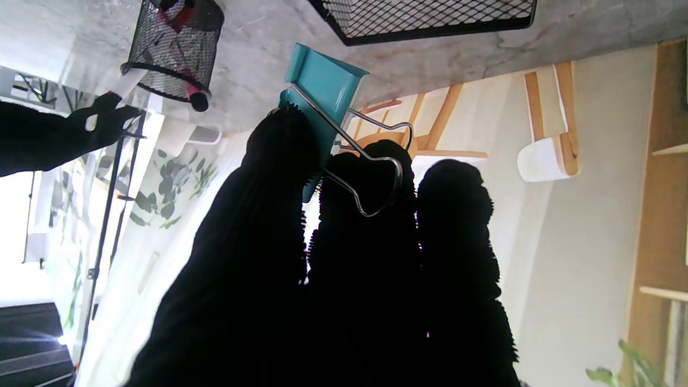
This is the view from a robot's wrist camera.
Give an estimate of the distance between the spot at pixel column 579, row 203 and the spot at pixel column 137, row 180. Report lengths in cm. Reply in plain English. The straight-line distance between the spot at pixel column 579, row 203 and the spot at pixel column 137, row 180 is 132.0 cm.
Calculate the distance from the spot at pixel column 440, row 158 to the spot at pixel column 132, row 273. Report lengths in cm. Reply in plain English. A string stretched from the spot at pixel column 440, row 158 to the spot at pixel column 132, row 273 would measure 110.8 cm.
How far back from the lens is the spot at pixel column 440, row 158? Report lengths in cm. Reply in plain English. From the viewpoint of this photo, the spot at pixel column 440, row 158 is 37.0 cm away.
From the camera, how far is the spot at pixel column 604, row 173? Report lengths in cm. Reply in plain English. The camera sees the spot at pixel column 604, row 173 at a depth of 25.1 cm.
